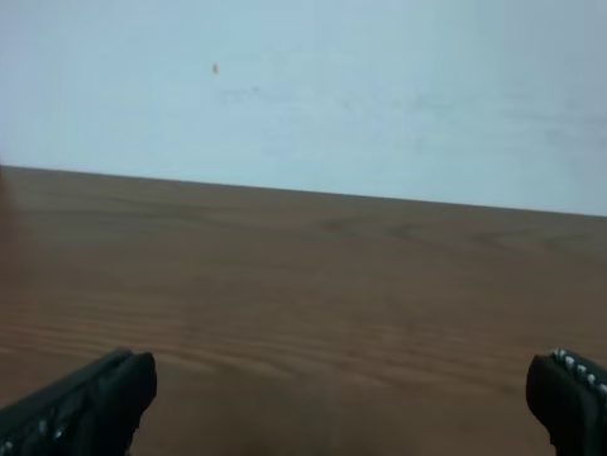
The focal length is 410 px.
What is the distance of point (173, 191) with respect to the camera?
2.019 ft

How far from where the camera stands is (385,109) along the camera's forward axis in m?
0.559

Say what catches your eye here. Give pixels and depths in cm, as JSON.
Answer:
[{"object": "pale wall", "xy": [354, 89], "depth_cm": 55.3}]

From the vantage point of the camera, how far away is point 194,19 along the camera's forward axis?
0.540 meters

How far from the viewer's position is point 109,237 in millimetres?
500

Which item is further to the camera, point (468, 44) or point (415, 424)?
point (468, 44)

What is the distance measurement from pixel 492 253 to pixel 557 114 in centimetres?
22.7

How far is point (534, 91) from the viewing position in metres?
0.524

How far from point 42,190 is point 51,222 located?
0.347ft

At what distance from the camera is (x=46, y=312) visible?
388mm

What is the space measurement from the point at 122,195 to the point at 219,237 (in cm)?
18.5

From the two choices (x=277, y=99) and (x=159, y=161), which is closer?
(x=277, y=99)

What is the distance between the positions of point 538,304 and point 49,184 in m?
0.660

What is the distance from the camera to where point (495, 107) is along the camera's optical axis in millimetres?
539

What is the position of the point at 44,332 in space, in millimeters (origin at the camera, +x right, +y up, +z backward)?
(-216, -88, -366)

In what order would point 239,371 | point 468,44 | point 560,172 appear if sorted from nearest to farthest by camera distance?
point 239,371 < point 468,44 < point 560,172

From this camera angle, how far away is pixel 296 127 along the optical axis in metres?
0.587

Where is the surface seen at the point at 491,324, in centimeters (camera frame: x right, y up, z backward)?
(17.9, -9.3, -37.6)
